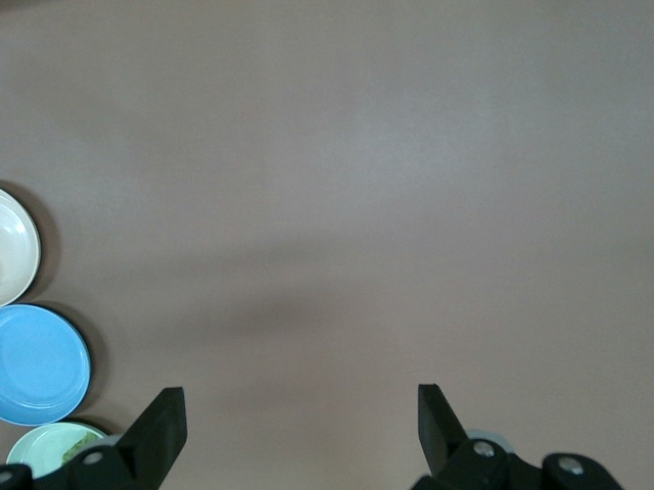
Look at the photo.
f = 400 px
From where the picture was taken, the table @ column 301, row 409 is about 0.642 metres away.
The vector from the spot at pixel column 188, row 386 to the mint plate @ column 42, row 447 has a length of 0.259 metres.
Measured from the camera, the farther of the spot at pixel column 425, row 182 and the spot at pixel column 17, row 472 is the spot at pixel column 425, row 182.
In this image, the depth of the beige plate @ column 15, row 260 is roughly 0.609 metres.
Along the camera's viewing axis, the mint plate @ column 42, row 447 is 0.640 metres out.
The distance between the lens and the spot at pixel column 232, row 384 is 0.639 metres.
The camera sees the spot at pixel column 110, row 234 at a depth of 0.611 metres.
